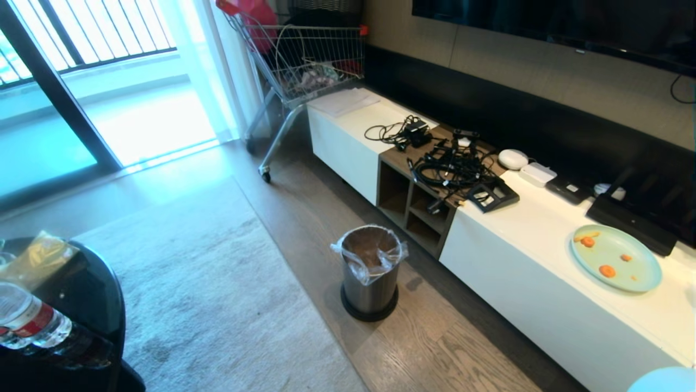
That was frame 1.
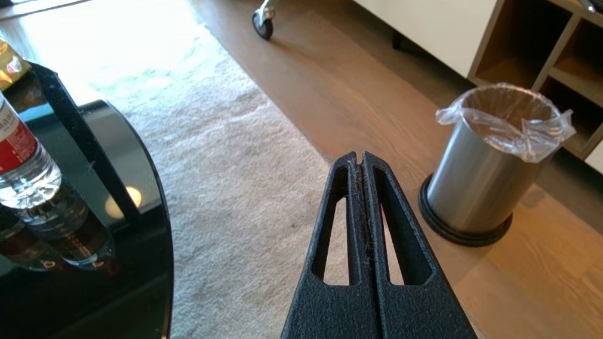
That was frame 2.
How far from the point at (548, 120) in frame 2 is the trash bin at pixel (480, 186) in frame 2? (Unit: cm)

17.3

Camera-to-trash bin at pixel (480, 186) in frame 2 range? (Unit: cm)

75.4

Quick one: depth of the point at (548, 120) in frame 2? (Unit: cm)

70.7

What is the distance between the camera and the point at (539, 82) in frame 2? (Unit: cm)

91.1

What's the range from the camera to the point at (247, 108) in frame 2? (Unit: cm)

119.3

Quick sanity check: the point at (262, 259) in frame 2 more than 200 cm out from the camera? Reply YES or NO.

NO.

